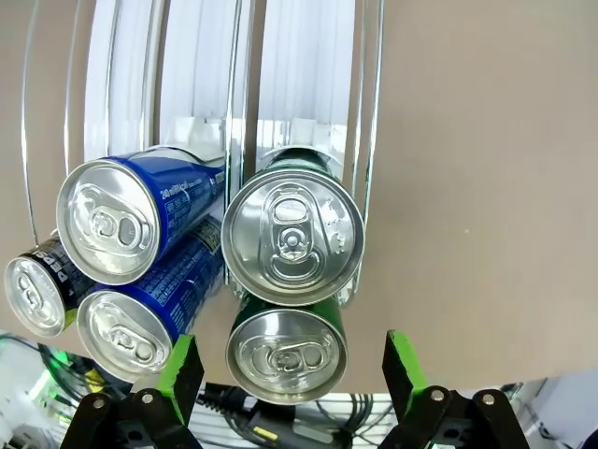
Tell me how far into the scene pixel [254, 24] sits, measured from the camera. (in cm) Pixel [254, 24] sits about 21.7cm away.
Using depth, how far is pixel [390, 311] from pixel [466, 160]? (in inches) roughly 5.7in
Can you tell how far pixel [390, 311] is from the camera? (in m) Around 0.289m.
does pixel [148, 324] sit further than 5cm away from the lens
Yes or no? Yes
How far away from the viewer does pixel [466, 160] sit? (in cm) I'd estimate 24.8cm.
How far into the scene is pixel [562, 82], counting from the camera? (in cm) The depth is 22.3cm.
